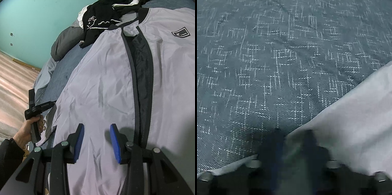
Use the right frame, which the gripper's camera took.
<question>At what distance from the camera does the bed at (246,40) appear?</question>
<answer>0.158 meters</answer>
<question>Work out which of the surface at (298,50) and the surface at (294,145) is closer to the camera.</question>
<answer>The surface at (294,145)</answer>
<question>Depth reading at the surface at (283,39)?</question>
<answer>0.162 meters</answer>
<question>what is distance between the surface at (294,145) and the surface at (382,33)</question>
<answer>0.194 meters</answer>
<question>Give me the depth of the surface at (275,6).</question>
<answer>0.187 meters</answer>
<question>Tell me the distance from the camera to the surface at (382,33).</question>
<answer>0.189 meters</answer>
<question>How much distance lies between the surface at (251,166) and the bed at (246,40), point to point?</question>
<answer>0.130 meters</answer>
